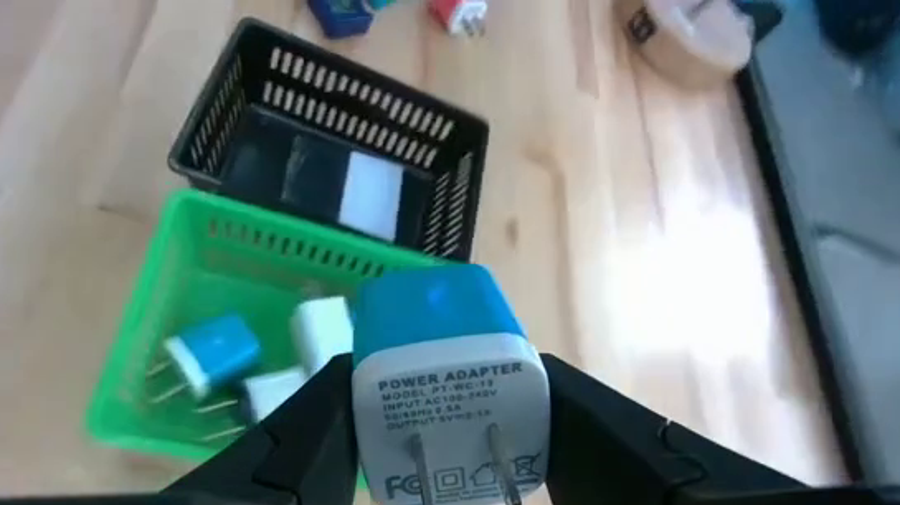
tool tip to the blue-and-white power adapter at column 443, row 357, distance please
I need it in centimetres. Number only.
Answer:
2.6
